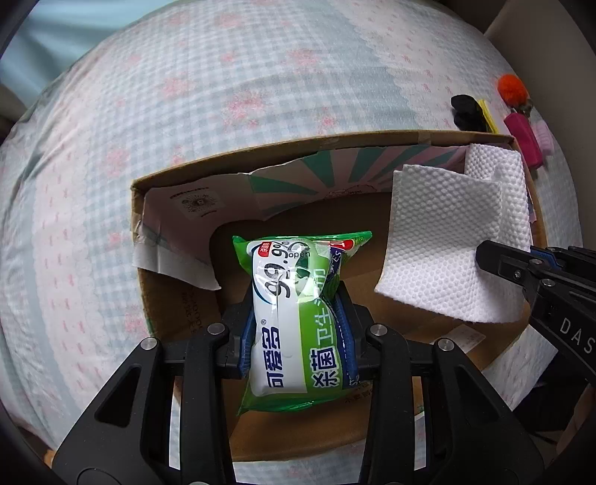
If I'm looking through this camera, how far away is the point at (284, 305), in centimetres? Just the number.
8.3
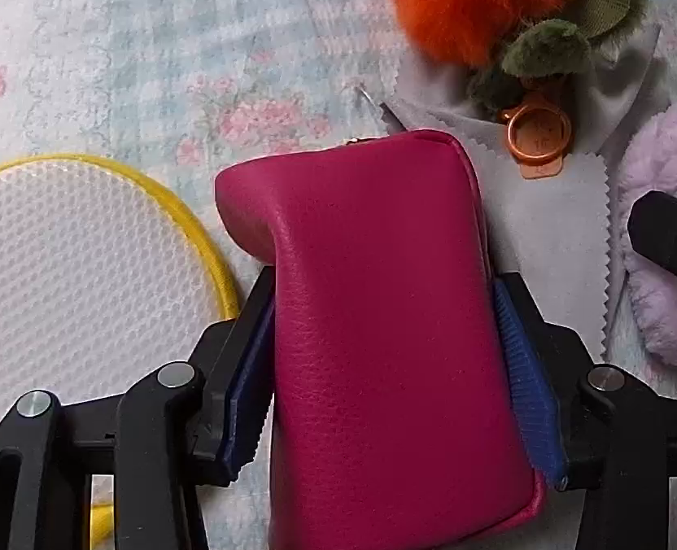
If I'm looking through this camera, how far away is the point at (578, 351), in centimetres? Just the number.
8.6
